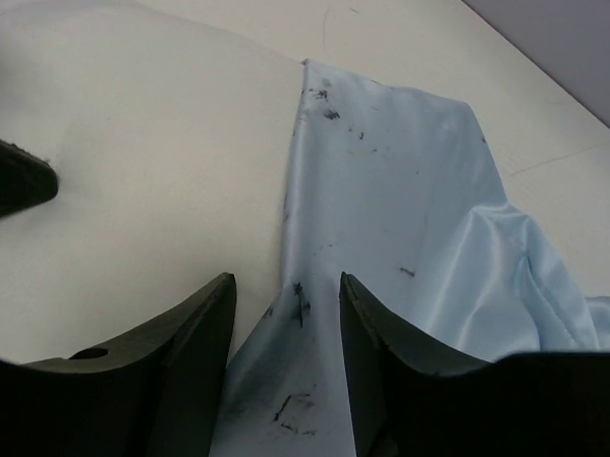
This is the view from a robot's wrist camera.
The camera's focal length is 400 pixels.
camera depth of the point at (282, 10) ... 36.3 cm
range to the point at (313, 311) ... 14.1 cm
the point at (494, 34) camera distance ... 36.4 cm
point-to-point distance the point at (282, 10)–the point at (434, 62) ... 14.4 cm
farthest of the point at (472, 98) and the point at (250, 348) ... the point at (472, 98)
